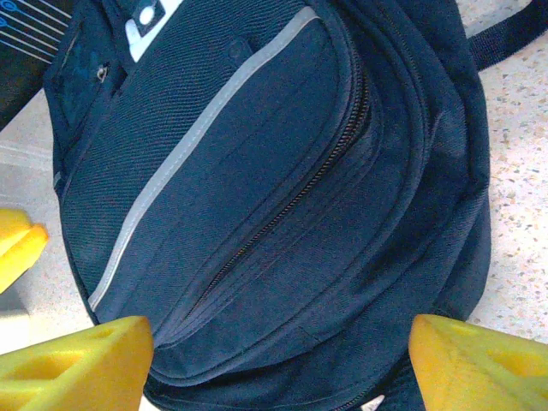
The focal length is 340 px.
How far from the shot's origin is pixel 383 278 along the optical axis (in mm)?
158

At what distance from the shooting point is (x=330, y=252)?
158mm

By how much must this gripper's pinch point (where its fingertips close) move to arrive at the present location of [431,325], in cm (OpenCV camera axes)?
(3.7, -0.6, -1.2)

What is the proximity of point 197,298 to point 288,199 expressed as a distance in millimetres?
75

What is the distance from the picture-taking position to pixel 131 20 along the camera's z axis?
0.252m

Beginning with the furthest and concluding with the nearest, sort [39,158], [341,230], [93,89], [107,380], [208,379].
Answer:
[39,158], [93,89], [208,379], [341,230], [107,380]

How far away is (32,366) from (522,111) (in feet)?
0.806

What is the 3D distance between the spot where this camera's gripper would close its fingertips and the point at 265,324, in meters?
0.085

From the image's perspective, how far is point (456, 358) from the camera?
0.070 m

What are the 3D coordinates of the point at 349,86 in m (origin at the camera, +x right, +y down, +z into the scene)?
(0.032, -0.052, 0.142)

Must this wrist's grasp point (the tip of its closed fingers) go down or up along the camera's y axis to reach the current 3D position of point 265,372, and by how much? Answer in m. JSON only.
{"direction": "down", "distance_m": 0.056}

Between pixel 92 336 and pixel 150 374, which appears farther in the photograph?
pixel 150 374

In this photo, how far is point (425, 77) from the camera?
16.4 cm

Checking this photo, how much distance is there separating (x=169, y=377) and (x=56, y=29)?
54.2cm

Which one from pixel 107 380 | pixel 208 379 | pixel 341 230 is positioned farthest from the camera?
pixel 208 379

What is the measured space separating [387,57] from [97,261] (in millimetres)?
218

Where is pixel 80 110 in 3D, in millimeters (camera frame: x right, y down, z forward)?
(-186, -93, 316)

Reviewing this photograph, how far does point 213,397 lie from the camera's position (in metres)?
0.199

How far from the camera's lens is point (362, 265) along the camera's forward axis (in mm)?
155

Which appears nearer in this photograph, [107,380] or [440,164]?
[107,380]

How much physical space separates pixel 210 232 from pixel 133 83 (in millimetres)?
136

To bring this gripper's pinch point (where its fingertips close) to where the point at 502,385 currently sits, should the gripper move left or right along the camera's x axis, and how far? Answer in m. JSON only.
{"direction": "right", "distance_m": 0.038}

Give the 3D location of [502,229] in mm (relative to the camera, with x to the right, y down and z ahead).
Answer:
(131, 12, 192)

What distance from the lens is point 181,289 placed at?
0.182 meters

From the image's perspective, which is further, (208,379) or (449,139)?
(208,379)

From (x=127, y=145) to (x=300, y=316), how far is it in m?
0.164

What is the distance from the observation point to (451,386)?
0.073 metres
